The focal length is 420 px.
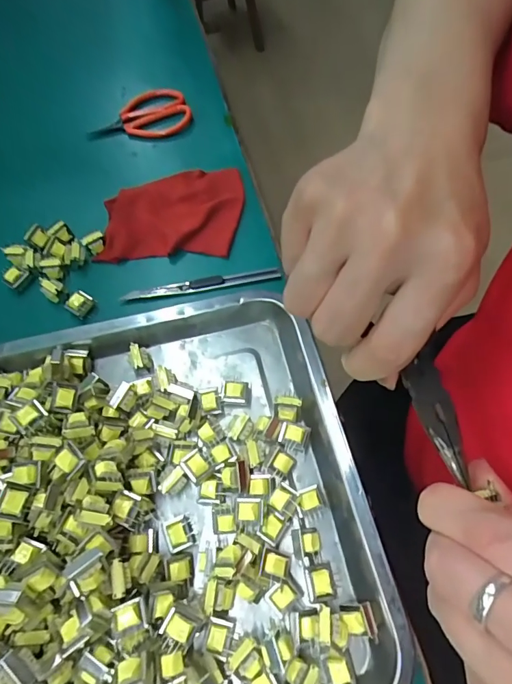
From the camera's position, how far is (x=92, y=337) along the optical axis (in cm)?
33.4

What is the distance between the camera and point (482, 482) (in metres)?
0.177

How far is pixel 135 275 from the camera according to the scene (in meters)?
0.388

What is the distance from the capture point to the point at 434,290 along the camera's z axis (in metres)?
0.157

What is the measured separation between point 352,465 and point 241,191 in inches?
11.04

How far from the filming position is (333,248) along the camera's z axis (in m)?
0.168

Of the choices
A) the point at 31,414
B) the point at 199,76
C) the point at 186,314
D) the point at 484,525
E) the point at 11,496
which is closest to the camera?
the point at 484,525

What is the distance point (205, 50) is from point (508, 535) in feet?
1.963

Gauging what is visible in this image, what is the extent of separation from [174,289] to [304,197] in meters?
0.215

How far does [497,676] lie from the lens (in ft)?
0.433

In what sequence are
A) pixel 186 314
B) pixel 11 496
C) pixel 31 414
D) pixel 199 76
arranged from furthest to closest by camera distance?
pixel 199 76 → pixel 186 314 → pixel 31 414 → pixel 11 496

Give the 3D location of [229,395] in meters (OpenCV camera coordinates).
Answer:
(-0.020, 0.040, 0.315)

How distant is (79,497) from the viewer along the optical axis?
0.826 feet

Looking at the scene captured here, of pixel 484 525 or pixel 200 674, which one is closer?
pixel 484 525

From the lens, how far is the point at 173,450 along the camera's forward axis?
0.971 feet

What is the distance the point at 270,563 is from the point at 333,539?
0.053 m

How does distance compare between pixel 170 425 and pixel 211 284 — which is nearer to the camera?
pixel 170 425

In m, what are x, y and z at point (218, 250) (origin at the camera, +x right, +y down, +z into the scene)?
(-0.034, -0.084, 0.386)

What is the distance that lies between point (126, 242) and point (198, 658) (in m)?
0.320

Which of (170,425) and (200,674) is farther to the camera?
(170,425)

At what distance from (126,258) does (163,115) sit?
0.188 meters

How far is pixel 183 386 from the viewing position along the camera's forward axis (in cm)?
31.4

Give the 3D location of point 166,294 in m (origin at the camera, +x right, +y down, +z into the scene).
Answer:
(-0.078, -0.042, 0.369)
